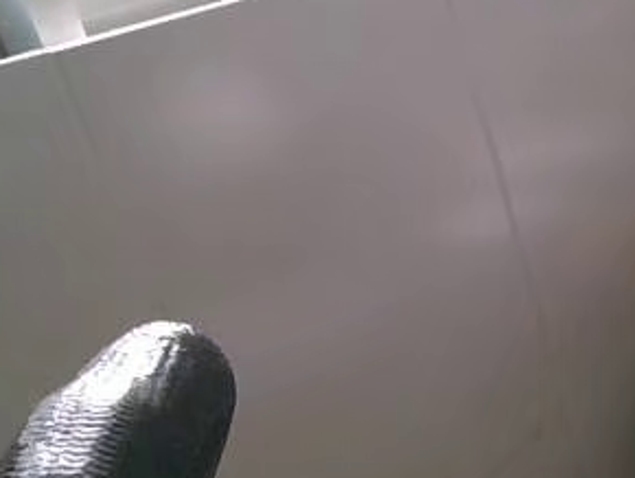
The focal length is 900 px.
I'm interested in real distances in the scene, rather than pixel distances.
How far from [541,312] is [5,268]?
0.27 m

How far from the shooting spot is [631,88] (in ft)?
1.70

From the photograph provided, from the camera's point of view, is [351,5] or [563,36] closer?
[351,5]

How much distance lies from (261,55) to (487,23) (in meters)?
0.14

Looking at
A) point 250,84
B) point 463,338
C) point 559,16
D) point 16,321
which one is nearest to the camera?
point 16,321

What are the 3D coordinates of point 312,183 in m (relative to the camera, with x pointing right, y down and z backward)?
(-0.002, -0.022, -0.353)

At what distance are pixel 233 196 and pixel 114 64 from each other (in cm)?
6.1

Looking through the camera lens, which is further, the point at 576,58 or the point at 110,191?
the point at 576,58

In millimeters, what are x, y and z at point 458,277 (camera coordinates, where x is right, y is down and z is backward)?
(65, 18, -408)

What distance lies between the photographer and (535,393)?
0.44 metres

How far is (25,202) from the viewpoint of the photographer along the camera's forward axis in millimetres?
277

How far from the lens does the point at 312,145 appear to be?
35.4cm

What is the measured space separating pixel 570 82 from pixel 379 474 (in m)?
0.24

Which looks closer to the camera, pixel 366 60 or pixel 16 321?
pixel 16 321

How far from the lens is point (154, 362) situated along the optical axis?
9.1cm

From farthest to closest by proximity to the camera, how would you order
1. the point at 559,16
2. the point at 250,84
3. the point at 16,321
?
the point at 559,16, the point at 250,84, the point at 16,321

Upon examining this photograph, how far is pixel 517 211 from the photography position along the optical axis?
1.446 feet

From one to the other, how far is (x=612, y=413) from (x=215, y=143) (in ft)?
0.95

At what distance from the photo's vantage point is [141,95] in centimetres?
30.5

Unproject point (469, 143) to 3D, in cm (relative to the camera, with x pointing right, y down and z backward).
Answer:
(7.2, -4.5, -41.9)

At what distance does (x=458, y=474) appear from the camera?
1.311 ft

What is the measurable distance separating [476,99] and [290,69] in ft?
0.38

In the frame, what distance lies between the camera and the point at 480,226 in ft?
1.38
